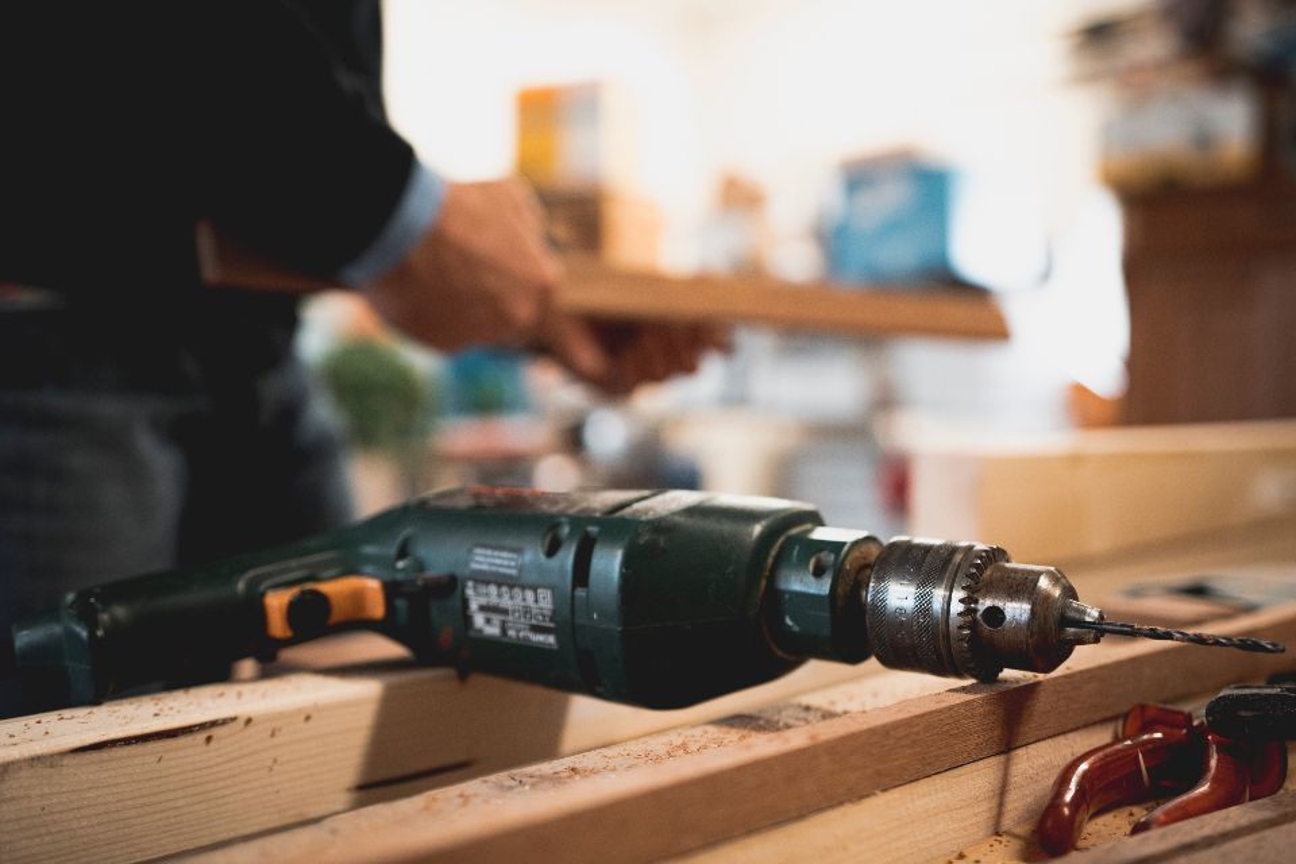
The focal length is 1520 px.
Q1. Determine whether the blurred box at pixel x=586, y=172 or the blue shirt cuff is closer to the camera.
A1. the blue shirt cuff

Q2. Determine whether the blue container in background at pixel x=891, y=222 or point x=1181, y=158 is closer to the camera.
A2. the blue container in background at pixel x=891, y=222

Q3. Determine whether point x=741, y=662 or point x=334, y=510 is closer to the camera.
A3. point x=741, y=662

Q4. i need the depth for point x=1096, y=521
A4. 1.29 meters

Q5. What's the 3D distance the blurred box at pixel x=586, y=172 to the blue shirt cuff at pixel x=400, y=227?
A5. 0.61 meters

